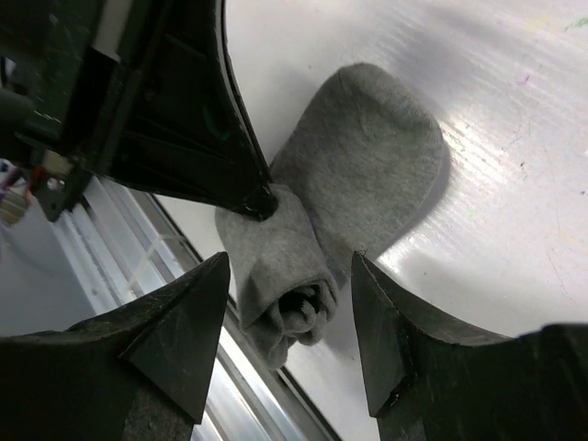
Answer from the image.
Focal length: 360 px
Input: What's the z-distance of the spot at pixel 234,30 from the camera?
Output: 24.8 centimeters, roughly.
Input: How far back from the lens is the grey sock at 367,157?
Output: Estimated at 17.8 centimeters.
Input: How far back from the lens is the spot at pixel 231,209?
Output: Its depth is about 18.0 centimeters.
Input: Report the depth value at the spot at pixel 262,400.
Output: Close to 20.1 centimeters.
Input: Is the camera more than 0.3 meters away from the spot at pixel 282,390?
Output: no
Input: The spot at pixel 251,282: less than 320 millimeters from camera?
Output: yes
